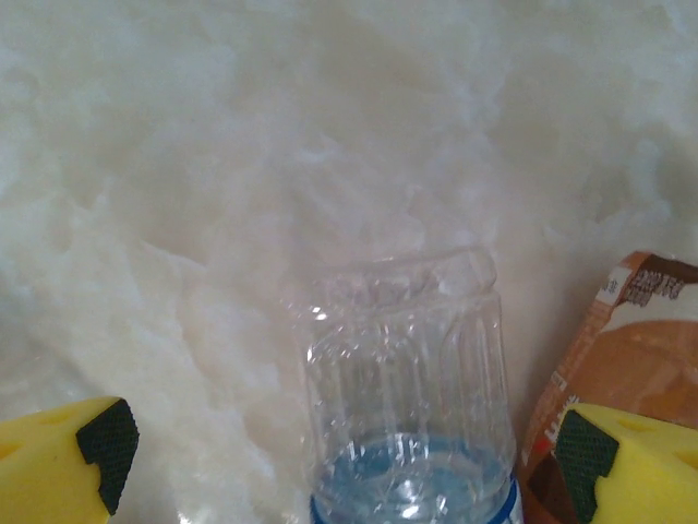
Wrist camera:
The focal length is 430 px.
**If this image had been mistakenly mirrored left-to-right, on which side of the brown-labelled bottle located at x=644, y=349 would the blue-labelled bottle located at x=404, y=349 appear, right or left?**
Right.

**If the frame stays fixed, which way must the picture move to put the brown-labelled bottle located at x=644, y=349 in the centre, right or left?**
Left.

